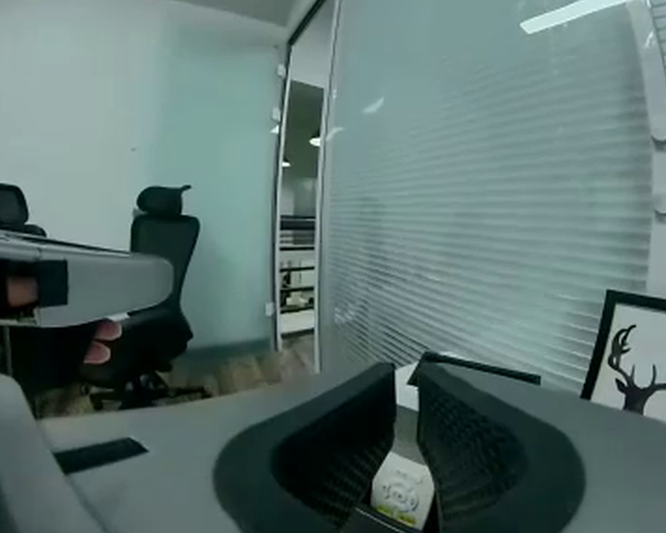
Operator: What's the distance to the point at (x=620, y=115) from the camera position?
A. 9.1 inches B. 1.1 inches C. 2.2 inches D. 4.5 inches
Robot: A
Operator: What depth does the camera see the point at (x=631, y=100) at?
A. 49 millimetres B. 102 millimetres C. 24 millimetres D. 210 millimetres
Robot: D
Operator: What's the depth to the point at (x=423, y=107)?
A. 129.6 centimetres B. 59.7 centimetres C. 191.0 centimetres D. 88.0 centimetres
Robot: B
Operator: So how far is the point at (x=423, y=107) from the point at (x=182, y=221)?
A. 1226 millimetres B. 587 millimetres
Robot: A
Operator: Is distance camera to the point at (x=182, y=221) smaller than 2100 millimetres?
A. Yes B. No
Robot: A
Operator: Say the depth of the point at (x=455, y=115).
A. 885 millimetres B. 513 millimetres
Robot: B
